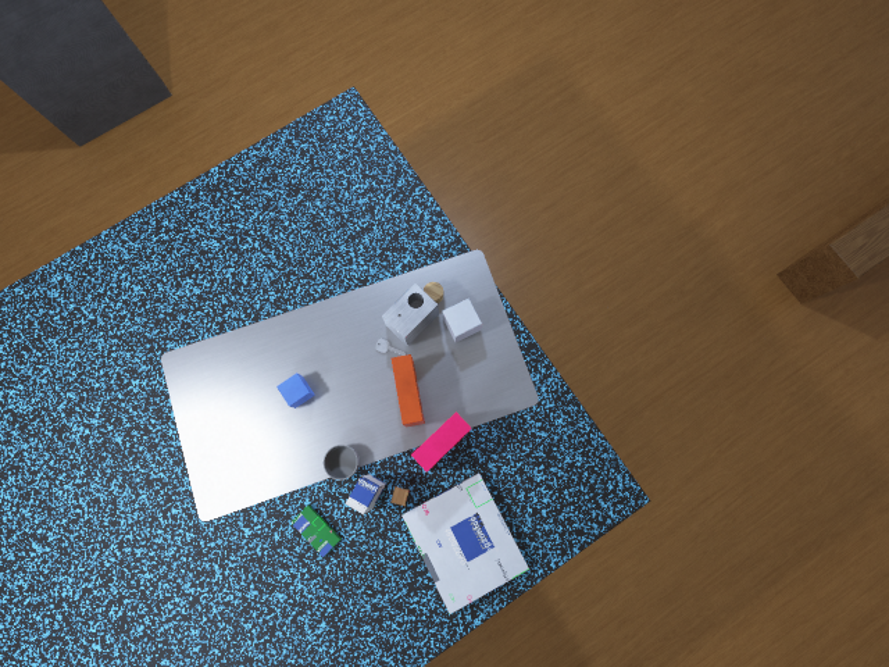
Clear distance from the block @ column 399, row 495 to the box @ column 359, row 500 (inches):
0.7
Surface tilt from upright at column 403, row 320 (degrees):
89
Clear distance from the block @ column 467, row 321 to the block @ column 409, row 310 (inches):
0.3
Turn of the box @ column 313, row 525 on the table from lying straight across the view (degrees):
44
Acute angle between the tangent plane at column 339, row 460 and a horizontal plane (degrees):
1
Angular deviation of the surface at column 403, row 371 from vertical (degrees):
90
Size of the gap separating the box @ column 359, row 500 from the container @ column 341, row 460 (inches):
0.8
